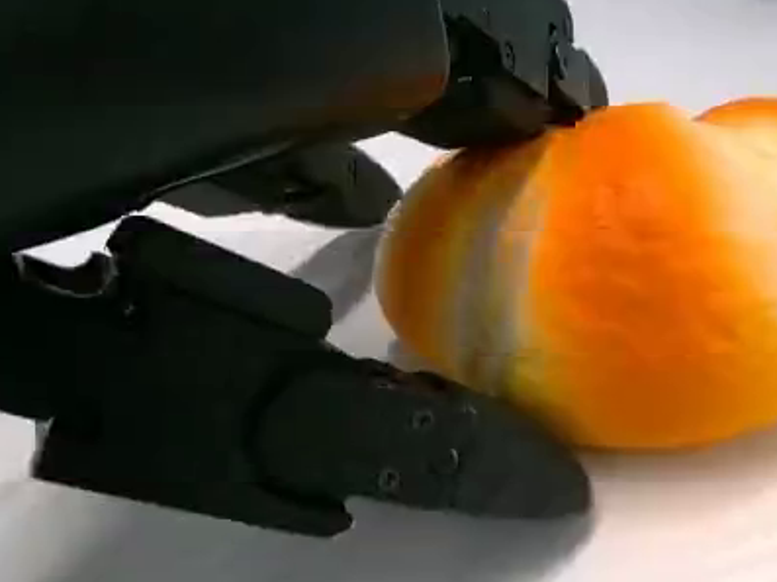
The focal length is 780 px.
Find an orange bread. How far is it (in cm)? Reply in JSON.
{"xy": [656, 275], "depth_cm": 10.8}
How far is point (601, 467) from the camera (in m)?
0.128
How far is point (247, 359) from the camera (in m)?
0.088
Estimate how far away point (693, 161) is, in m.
0.113
